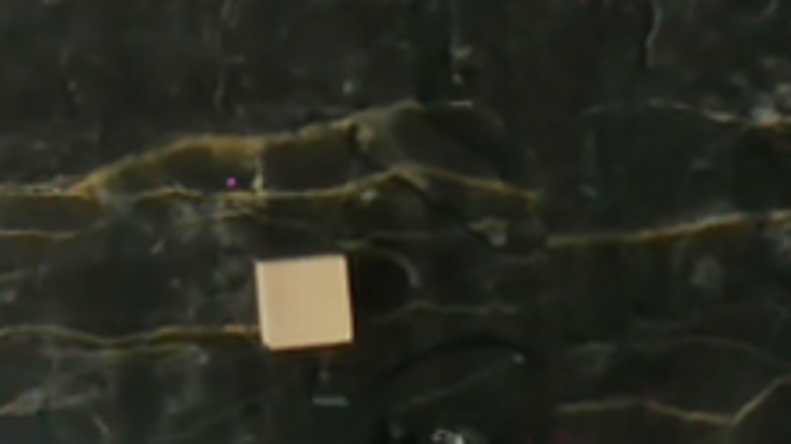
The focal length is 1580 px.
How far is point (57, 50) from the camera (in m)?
0.40
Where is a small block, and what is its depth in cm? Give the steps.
Position in the image: (302, 284)
Endpoints: (300, 261), (308, 348)
Apparent span = √((308 − 300)² + (348 − 261)²) = 87 px
Real span ≈ 2.0 cm
Distance from the camera = focal length × real span ÷ apparent span = 1580 × 2.0 ÷ 87 = 36.3 cm
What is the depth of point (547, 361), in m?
0.39
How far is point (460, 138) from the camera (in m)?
0.40
